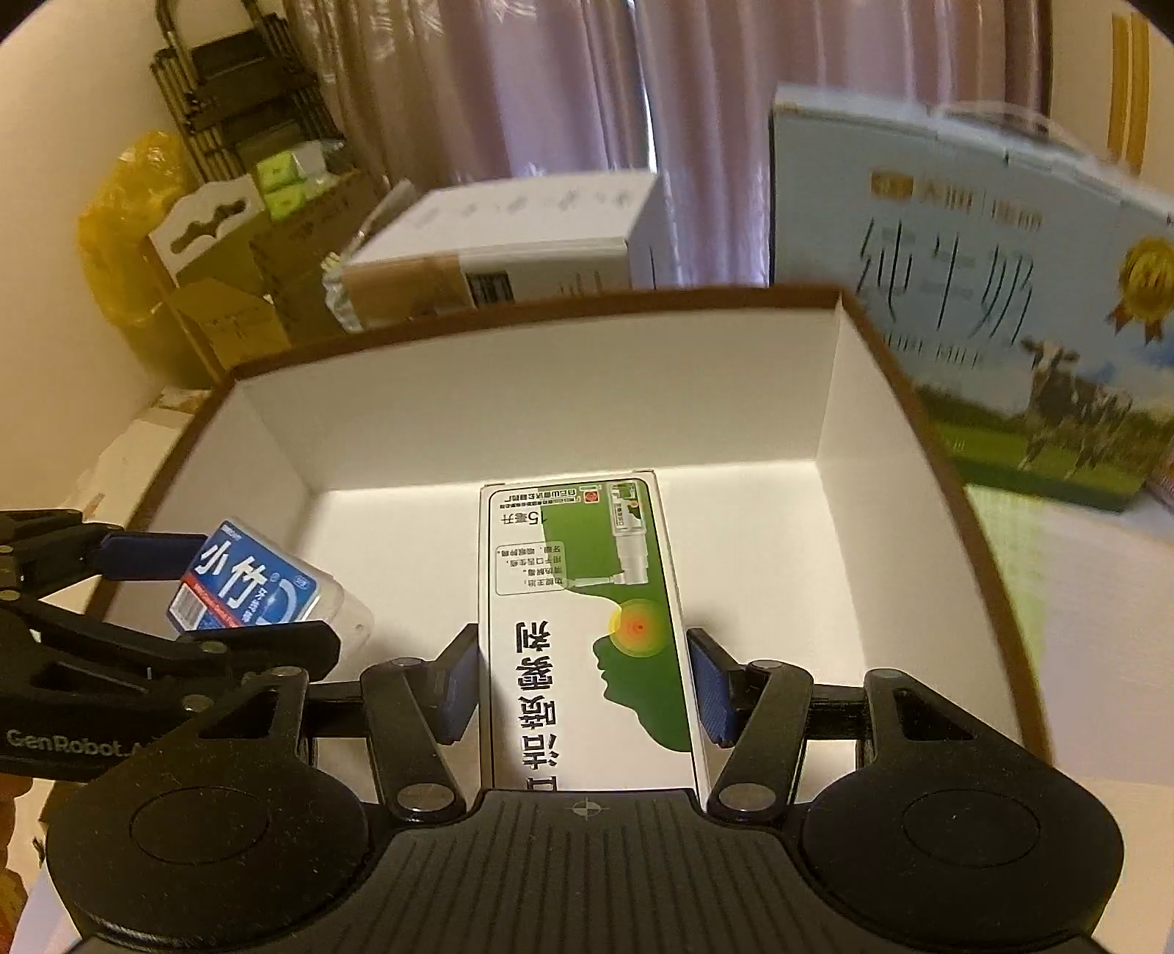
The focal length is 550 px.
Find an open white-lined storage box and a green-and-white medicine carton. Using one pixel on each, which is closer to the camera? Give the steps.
Open white-lined storage box: at (925, 433), depth ≈ 16.7 cm
Green-and-white medicine carton: at (588, 632), depth ≈ 13.0 cm
Comparison: 13.0 < 16.7
Answer: green-and-white medicine carton
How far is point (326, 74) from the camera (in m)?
1.138
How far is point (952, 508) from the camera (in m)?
0.150
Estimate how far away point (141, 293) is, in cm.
92.0
